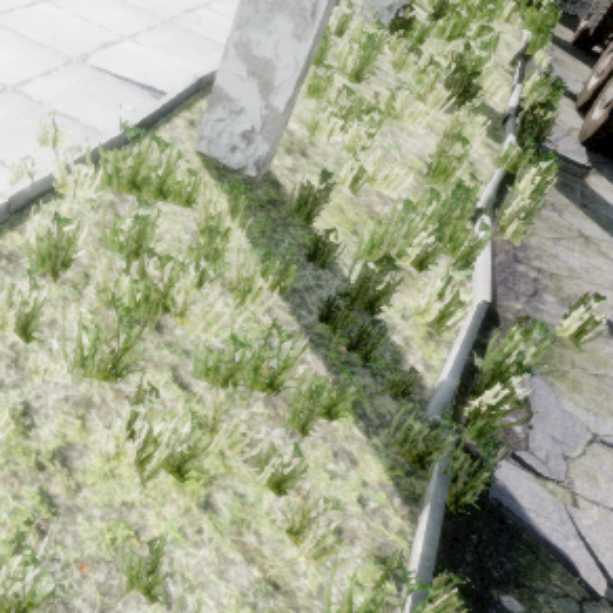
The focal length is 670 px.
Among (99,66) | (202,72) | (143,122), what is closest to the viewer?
(143,122)

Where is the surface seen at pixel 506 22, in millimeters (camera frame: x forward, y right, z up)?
(13838, 3516, 5238)

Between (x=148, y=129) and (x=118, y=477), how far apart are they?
350 centimetres

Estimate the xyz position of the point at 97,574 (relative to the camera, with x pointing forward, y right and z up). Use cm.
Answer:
(252, -84, -107)

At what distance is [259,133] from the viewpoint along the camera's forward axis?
537 centimetres

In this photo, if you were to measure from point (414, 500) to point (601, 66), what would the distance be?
8857 millimetres

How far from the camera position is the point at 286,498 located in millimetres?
3208

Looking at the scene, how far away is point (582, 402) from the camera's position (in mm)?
4850

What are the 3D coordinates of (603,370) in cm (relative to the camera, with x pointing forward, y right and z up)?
(527, 203, -48)

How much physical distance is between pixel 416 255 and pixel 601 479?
1986 millimetres

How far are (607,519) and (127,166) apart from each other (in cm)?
383

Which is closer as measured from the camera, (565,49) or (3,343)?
(3,343)

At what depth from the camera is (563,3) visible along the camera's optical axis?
1691 cm

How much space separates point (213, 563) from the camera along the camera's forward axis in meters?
2.78

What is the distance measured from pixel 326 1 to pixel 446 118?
3861 millimetres

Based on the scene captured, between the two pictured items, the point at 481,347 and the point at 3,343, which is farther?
the point at 481,347

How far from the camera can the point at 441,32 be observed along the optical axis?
1118 centimetres

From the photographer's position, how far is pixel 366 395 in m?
4.02

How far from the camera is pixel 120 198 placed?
4.61m

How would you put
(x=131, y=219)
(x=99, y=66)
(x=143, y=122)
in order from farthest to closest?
(x=99, y=66)
(x=143, y=122)
(x=131, y=219)

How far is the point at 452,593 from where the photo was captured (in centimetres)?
303

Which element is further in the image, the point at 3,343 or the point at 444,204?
the point at 444,204

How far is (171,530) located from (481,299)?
2797mm
